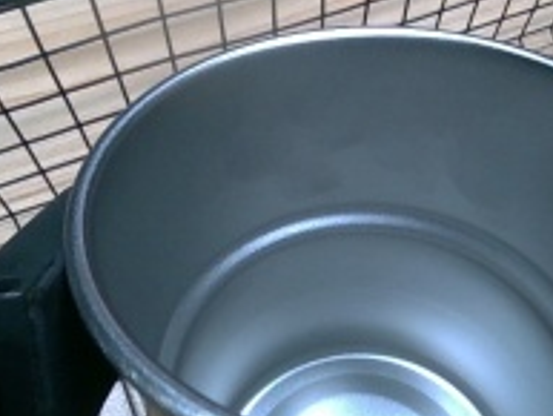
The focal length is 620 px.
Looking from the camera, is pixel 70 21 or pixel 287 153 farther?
pixel 70 21

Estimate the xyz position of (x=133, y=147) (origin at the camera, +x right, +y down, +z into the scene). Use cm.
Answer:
(-1.8, -0.8, 8.0)

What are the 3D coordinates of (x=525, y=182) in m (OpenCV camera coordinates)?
(0.039, -0.004, 0.095)

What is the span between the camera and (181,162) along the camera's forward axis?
90 mm

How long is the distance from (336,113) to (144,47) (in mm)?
129

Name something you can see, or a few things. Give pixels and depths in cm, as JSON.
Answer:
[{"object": "steel cup", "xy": [408, 288], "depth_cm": 11.9}]

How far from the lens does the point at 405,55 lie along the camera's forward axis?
94 millimetres

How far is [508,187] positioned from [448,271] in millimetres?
22

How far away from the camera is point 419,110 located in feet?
0.32

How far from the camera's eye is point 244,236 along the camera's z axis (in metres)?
0.11

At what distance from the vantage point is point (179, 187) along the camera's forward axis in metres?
0.09

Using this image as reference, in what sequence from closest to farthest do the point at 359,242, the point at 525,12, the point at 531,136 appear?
the point at 531,136 < the point at 359,242 < the point at 525,12

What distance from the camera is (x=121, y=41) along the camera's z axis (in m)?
0.21

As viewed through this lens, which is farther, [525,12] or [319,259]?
[525,12]

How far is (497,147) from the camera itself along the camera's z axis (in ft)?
0.32

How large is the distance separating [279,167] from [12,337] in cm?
5.0

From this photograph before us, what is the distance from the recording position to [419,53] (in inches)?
3.70

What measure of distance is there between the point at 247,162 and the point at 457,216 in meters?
0.04
